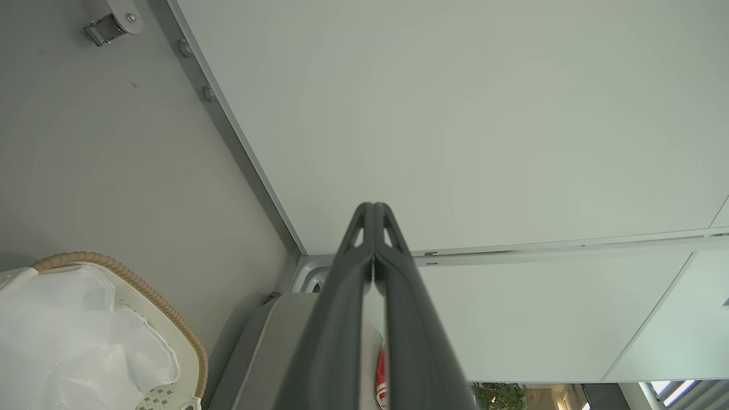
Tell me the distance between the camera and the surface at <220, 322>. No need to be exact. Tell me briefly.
About 0.63 m from the camera.

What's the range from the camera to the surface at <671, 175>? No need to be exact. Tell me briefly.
Maybe 0.59 m.

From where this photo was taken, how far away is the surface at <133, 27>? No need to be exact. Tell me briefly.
0.43 m from the camera.

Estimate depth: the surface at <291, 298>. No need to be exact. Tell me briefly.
Around 0.72 m.

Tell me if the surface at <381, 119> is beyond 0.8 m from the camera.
no

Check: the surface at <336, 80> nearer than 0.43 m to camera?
no

